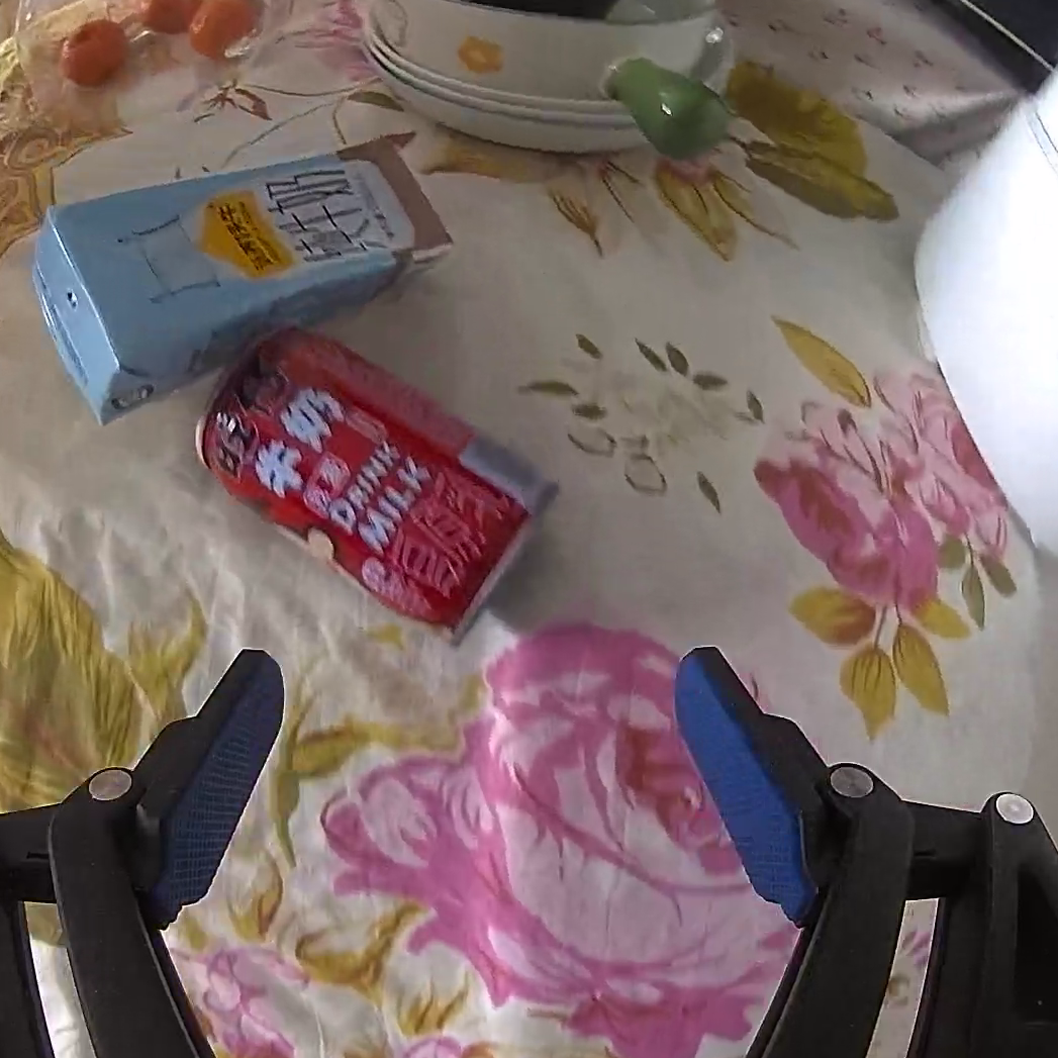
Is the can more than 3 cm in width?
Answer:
Yep
